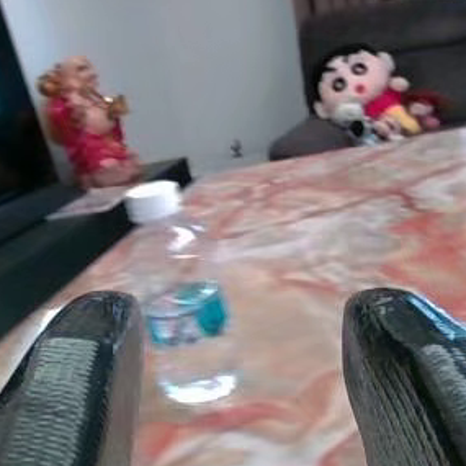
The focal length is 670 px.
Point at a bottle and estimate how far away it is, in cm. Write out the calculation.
Location: (179, 324)
Opposite edges: (156, 184), (206, 400)
Size in pixels = sqrt((206 - 156)^2 + (400 - 184)^2) = 222 px
Actual size ≈ 13.9 cm
Depth = focal length * actual size / size in pixels = 670 * 13.9 / 222 = 42.0 cm
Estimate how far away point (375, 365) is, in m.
0.083
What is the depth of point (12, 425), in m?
0.062
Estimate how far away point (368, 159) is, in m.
0.921
